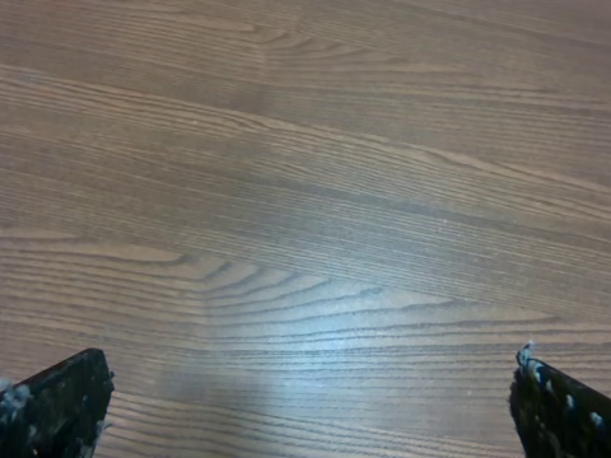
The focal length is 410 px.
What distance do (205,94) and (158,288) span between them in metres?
0.209

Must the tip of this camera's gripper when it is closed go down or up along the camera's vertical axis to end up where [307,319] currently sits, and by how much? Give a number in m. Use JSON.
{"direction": "down", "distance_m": 0.046}

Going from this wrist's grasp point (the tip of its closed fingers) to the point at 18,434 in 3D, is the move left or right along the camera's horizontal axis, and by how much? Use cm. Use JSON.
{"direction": "left", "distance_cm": 4.9}

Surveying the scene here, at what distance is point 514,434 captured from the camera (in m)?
0.350

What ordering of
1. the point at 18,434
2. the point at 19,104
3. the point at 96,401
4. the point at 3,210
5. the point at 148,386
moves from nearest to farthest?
1. the point at 18,434
2. the point at 96,401
3. the point at 148,386
4. the point at 3,210
5. the point at 19,104

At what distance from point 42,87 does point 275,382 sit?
1.211 feet

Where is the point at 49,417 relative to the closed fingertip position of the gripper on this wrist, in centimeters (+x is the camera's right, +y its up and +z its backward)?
(-4.8, -0.1, 1.9)

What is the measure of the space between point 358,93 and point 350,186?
11.8cm

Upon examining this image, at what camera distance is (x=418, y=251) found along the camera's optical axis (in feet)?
1.316

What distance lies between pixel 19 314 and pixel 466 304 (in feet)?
1.275

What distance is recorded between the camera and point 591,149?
1.547 ft

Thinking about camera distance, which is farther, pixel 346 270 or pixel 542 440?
pixel 346 270

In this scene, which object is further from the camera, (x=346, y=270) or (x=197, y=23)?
(x=197, y=23)

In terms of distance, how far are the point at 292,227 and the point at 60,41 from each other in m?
0.321

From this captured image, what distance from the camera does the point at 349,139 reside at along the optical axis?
43.9cm

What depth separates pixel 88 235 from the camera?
37.0cm

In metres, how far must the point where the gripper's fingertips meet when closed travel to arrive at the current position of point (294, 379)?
0.268

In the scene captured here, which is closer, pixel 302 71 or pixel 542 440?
pixel 542 440

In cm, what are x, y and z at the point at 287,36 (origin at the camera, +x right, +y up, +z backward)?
(-2.1, 22.4, -48.0)

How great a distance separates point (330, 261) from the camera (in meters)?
0.387

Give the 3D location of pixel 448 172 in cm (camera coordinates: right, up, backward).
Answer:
(15.3, 6.1, -43.8)

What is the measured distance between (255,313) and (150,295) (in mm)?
91

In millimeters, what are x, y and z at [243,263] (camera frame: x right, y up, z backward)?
(-56, -32, -377)

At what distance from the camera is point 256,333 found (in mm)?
356

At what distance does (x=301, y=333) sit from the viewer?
1.183 ft

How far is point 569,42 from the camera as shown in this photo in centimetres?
53.3

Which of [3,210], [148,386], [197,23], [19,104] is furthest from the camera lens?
[197,23]
